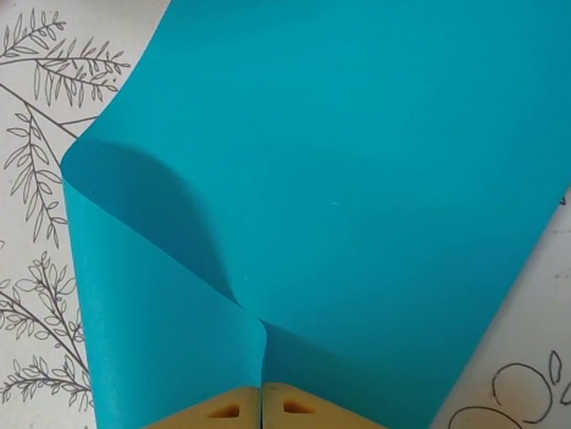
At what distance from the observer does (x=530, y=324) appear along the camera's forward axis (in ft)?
0.274

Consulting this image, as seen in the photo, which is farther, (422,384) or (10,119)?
(10,119)

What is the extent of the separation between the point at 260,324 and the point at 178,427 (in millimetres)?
28

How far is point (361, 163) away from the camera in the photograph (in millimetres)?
94

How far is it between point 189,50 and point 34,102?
0.051 meters

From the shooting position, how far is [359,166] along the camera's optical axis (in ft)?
0.309

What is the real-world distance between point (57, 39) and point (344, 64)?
0.274 ft

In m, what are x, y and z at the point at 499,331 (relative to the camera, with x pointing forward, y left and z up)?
(0.085, -0.037, -0.020)

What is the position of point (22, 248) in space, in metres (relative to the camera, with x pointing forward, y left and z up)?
(0.123, 0.070, -0.009)

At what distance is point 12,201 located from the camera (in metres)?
0.127

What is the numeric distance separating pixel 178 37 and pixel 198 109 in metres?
0.020

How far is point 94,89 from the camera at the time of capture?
4.87 inches

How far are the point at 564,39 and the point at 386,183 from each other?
0.039 meters

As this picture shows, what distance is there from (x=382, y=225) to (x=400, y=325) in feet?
0.061

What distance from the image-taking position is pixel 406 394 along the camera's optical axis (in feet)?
0.281

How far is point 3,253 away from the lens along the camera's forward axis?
0.125m

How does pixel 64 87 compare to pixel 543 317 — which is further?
pixel 64 87

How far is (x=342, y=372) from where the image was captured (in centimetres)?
8.9

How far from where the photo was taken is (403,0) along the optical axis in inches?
3.84

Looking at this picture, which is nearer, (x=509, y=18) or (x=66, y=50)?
(x=509, y=18)

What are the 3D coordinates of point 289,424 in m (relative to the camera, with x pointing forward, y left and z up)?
(0.074, -0.001, -0.033)
